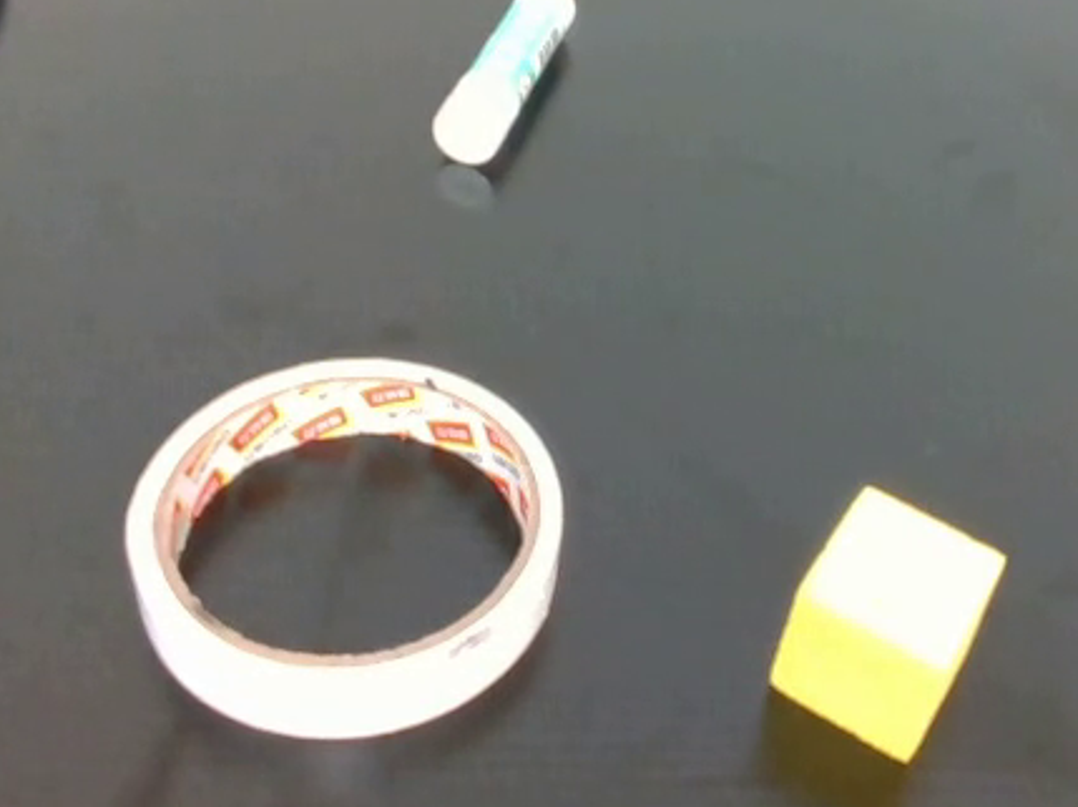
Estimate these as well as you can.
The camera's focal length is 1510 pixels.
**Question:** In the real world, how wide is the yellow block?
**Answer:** Roughly 1.5 in.

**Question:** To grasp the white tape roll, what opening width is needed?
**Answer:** Roughly 3.8 in.

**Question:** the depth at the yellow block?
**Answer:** Roughly 13.3 in.

